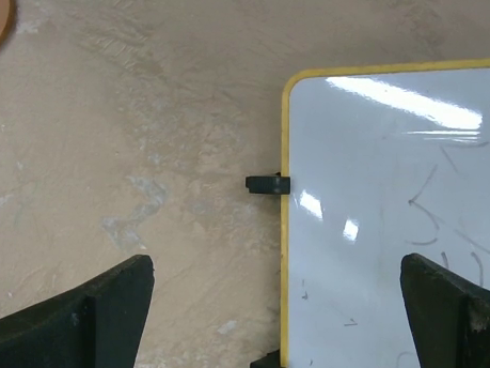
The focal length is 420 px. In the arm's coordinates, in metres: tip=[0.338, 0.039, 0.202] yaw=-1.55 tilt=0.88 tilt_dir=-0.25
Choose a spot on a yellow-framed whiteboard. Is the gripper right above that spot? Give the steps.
Yellow-framed whiteboard: pixel (443, 255)
Spot straight below the gripper: (203, 225)
Error right in the picture ≈ 0.154 m
Error up in the picture ≈ -0.019 m
Picture right, in the arm's axes = (cos(yaw), sin(yaw)) = (cos(-1.55), sin(-1.55)) = (0.021, -1.000)
Picture up, in the arm's axes = (-sin(yaw), cos(yaw)) = (1.000, 0.021)
Move = error right × picture right + error up × picture up = 0.154 × (0.021, -1.000) + (-0.019) × (1.000, 0.021) = (-0.016, -0.154) m
Goal = tip + move = (0.338, 0.039) + (-0.016, -0.154) = (0.322, -0.115) m
Distance to move = √((-0.016)² + (-0.154)²) = 0.155 m
Lined up (within 0.02 m)? 0.155 ≥ 0.02, so no
